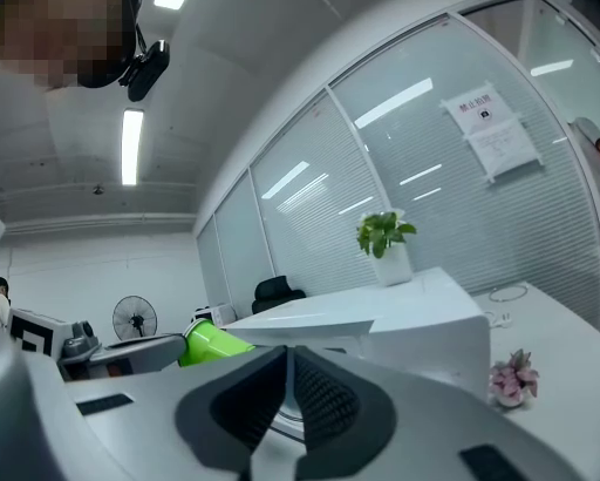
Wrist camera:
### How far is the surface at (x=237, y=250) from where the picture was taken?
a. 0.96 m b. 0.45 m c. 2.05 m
c.

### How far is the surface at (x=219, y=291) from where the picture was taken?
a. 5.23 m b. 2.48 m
b.

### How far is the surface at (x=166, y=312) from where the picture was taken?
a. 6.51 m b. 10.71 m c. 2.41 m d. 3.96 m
c.

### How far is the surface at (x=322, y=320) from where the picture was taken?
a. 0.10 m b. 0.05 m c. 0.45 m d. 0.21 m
d.

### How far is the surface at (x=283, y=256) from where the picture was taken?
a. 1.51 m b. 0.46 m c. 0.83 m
a.

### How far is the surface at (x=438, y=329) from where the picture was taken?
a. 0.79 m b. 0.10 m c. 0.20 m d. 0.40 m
b.

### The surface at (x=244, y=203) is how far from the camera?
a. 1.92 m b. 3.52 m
a.

